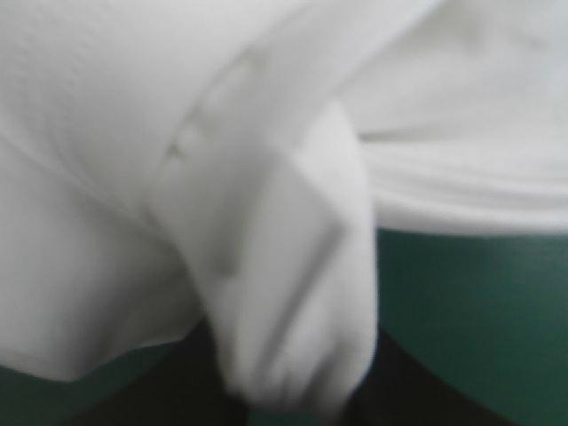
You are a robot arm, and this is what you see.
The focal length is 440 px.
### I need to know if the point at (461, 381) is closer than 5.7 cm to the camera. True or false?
False

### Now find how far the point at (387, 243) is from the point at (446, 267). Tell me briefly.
1.6 cm

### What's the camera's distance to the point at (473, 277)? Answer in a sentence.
I'd estimate 10.7 cm.

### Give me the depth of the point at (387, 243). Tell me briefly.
10.5 cm or so.

